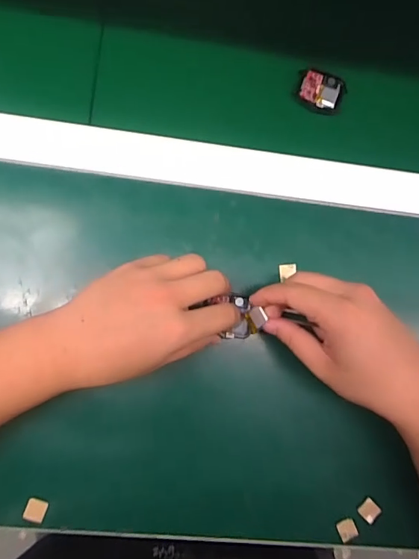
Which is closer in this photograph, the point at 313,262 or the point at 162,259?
the point at 162,259

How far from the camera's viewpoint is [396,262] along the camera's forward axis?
387 mm

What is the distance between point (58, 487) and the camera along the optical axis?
1.137ft

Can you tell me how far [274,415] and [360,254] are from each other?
166 millimetres

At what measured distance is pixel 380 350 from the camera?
0.925 ft

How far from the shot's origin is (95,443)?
0.36 metres

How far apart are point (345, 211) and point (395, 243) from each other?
0.177 ft

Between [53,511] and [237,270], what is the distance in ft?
0.82

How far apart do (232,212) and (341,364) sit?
0.536 feet

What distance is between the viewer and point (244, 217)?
1.240ft

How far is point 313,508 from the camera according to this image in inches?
14.36

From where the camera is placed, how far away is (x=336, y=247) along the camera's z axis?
38.8cm

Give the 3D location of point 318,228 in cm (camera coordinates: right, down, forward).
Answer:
(10.0, -4.7, 38.6)

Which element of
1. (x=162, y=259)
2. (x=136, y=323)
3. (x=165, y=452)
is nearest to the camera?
(x=136, y=323)

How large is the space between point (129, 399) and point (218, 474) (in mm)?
99

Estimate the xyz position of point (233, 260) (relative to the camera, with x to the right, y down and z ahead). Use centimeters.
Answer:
(2.1, -1.7, 37.7)

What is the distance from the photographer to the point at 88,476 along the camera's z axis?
35.4 cm

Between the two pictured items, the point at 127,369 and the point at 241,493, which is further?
the point at 241,493

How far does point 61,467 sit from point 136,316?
16.7 centimetres

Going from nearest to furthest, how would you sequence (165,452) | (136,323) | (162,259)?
(136,323), (162,259), (165,452)

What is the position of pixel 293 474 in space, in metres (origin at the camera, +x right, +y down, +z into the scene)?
(0.073, 0.171, 0.365)

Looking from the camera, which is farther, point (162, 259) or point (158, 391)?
point (158, 391)

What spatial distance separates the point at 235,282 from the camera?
0.38 m
